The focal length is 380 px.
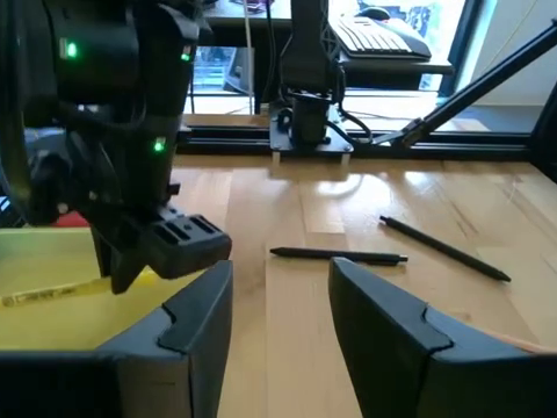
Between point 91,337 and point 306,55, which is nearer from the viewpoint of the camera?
point 91,337

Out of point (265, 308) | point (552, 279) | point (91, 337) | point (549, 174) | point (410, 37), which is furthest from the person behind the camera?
point (410, 37)

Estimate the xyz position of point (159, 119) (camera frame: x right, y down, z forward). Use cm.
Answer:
(-7.0, -5.3, 21.7)

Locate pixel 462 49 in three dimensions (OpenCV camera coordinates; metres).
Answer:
(1.559, -1.363, 3.353)

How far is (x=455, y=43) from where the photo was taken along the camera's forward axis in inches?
132.40

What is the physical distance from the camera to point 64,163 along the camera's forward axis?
212mm

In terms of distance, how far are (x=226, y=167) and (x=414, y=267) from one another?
0.982ft

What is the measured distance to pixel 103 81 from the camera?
6.86 inches

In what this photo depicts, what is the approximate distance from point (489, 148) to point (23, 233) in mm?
664

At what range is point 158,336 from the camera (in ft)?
0.200

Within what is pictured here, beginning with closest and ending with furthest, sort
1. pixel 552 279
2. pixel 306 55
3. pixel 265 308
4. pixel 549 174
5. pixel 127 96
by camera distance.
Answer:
pixel 127 96 → pixel 265 308 → pixel 552 279 → pixel 306 55 → pixel 549 174

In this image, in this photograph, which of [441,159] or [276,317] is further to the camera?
[441,159]

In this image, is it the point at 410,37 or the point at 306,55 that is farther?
the point at 410,37

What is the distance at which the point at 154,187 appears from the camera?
9.64 inches

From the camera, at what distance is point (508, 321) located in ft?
1.182

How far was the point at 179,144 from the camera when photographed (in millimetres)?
584

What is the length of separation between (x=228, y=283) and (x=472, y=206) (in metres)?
0.507

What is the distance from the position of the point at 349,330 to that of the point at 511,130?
2.342ft

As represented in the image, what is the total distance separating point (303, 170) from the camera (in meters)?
0.574

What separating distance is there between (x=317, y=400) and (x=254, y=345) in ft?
0.217

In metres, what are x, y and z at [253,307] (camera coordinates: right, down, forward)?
(-0.024, 0.092, 0.352)

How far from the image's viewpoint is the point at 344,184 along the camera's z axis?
0.547 m

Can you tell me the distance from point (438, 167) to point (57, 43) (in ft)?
1.846
